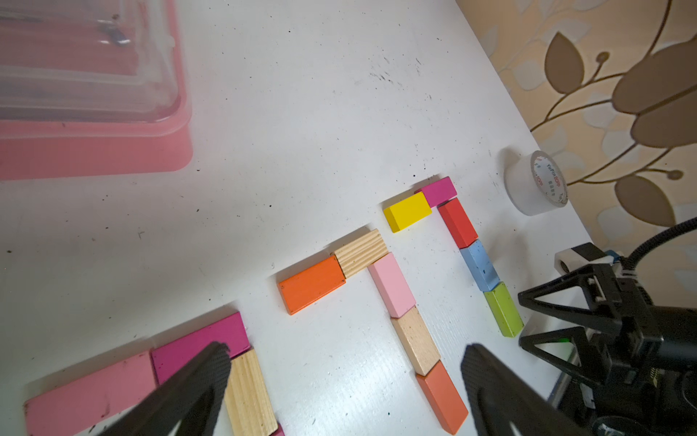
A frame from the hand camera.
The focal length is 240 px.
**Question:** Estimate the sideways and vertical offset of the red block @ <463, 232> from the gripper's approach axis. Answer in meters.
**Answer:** 0.157 m right and 0.078 m down.

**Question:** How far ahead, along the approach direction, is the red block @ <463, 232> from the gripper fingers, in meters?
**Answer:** About 0.224 m.

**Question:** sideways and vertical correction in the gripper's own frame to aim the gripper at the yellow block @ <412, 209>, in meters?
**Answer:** 0.081 m right and 0.041 m down.

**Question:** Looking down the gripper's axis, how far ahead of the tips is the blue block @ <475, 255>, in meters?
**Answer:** About 0.209 m.

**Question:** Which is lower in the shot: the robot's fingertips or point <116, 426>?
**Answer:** Point <116, 426>.

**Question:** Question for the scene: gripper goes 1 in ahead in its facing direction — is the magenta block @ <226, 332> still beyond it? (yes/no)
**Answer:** Yes.

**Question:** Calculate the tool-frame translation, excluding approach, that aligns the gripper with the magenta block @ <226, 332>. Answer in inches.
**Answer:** 3.7 in left and 2.9 in down.

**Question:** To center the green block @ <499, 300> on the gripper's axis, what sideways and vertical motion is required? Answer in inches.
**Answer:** 8.0 in right and 5.9 in down.

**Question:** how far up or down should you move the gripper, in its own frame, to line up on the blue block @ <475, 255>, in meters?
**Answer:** 0.103 m down.

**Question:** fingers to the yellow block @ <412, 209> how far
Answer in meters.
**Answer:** About 0.231 m.

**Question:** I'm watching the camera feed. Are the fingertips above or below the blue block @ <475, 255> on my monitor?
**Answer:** Below.

